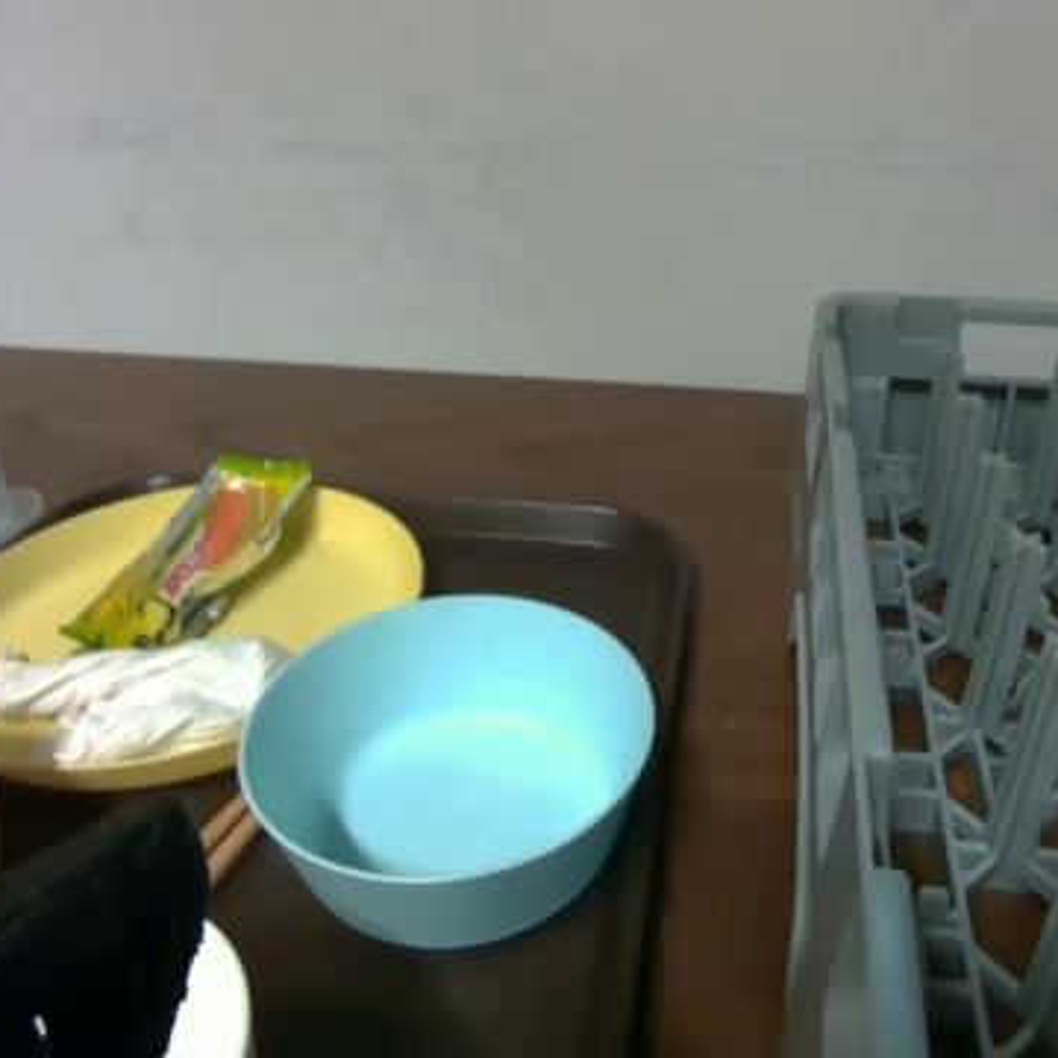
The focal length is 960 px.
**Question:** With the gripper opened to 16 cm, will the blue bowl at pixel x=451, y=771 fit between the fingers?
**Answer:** yes

